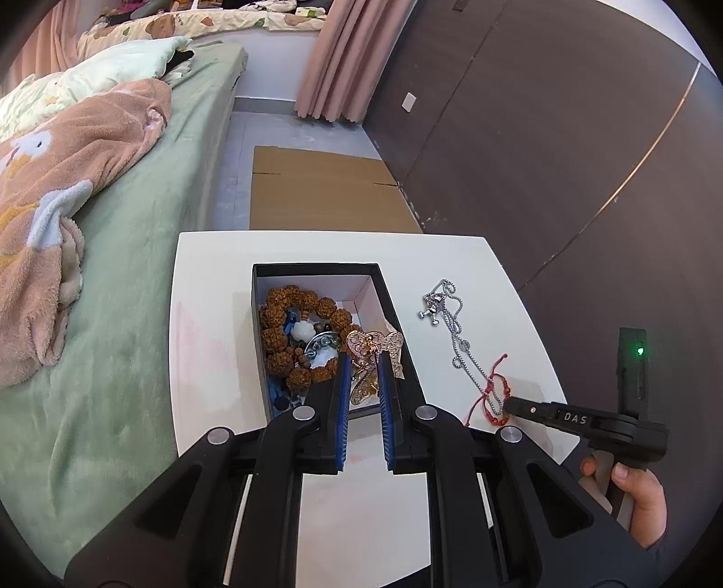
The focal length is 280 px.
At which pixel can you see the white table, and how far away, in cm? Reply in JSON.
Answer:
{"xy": [213, 344], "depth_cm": 20.5}

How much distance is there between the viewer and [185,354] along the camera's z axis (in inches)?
7.49

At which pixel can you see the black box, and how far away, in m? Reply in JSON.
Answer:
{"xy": [385, 296], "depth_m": 0.228}

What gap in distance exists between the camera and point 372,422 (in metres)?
0.218

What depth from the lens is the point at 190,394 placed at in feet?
0.576

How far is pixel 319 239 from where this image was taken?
31.1 cm

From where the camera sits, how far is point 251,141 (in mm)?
1156

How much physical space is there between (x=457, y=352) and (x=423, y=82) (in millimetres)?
1297

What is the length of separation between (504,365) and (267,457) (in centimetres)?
31.8

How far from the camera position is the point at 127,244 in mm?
219

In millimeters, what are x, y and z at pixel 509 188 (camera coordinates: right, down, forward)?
(460, -317, 737)

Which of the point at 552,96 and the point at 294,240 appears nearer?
the point at 294,240

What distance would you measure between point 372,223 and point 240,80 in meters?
1.185

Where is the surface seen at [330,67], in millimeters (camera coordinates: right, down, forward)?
(-162, -1177, 1112)

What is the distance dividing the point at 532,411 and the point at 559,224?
1.999 feet

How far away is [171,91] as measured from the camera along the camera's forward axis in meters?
0.349

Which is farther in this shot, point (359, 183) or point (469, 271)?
point (359, 183)

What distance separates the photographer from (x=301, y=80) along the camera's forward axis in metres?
1.264

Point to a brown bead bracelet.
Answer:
[289, 335]

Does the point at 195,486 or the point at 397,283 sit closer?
the point at 195,486
